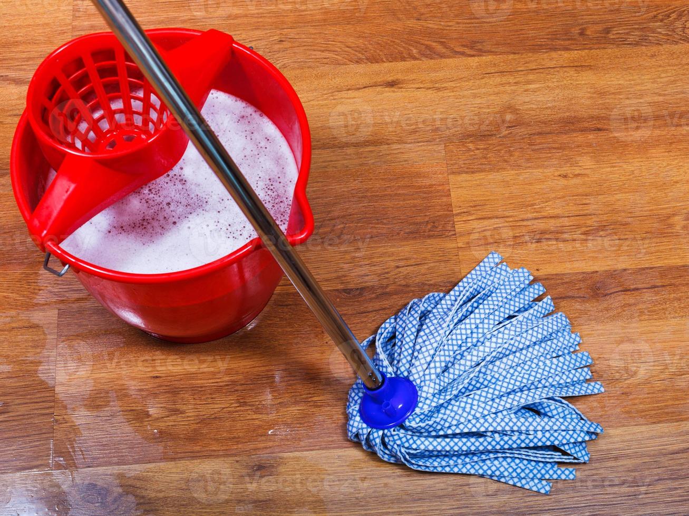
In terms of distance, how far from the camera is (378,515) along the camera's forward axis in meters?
0.86

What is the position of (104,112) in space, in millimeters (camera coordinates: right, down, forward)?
(-274, -165, 818)

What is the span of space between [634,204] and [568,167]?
11 cm

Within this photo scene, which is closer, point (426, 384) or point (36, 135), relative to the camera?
point (36, 135)

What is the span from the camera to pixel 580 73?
1113 mm

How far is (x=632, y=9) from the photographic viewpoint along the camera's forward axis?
45.6 inches

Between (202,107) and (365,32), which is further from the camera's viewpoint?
(365,32)

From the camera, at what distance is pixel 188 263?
759mm

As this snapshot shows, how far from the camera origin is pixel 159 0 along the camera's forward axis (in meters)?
1.13

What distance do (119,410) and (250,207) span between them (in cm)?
48

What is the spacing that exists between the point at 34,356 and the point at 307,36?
61cm

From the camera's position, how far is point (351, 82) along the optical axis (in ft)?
3.57

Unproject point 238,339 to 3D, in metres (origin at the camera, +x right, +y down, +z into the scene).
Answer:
(-0.14, 0.11, 0.94)

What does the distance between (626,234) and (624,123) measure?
0.19m

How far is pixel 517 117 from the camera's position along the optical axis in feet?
3.54

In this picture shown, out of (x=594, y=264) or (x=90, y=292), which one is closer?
(x=90, y=292)

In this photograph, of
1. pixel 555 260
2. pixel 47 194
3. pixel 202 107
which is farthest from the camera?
pixel 555 260

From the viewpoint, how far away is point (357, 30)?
3.70ft

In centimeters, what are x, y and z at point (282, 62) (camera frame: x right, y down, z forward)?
(-10, -30, 110)

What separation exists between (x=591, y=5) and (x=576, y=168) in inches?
12.1

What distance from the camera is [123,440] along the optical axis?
35.1 inches

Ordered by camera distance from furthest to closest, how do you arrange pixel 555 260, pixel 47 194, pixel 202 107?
pixel 555 260
pixel 202 107
pixel 47 194

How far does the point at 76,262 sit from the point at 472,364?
478mm
